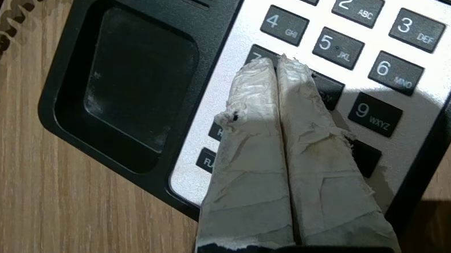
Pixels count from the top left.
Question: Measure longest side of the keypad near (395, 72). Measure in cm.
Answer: 1.5

